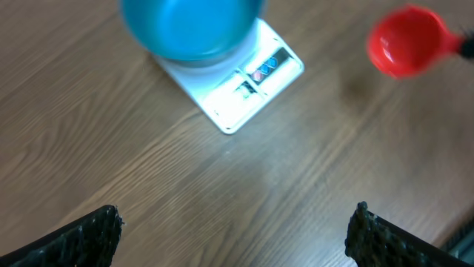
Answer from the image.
[request] from the fingertips, is the red measuring scoop under 0.13 m away
[reply] nope
[request] Which side of the fingers is the white scale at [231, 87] on, and how far over?
[reply] For the white scale: 0.009 m left.
